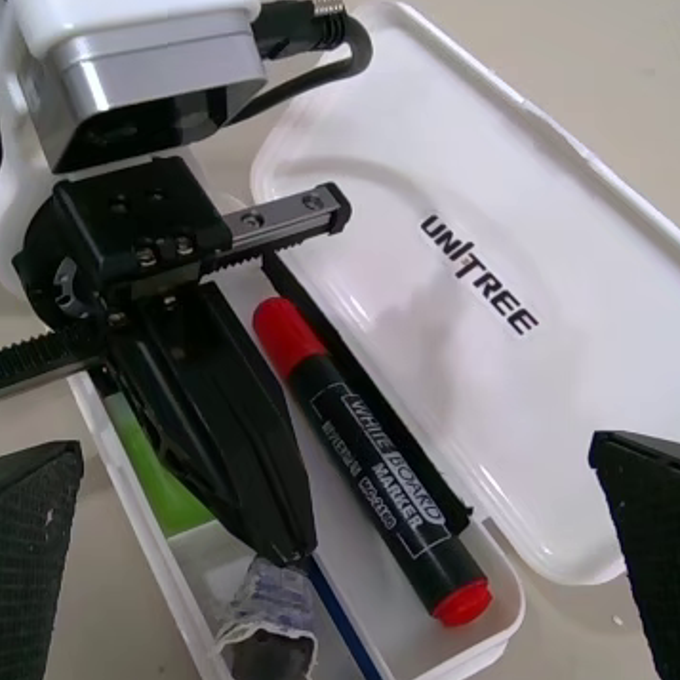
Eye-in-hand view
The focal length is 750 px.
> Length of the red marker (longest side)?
12 cm
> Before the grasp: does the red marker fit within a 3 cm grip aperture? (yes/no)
yes
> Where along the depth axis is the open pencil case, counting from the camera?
21 cm
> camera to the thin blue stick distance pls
20 cm
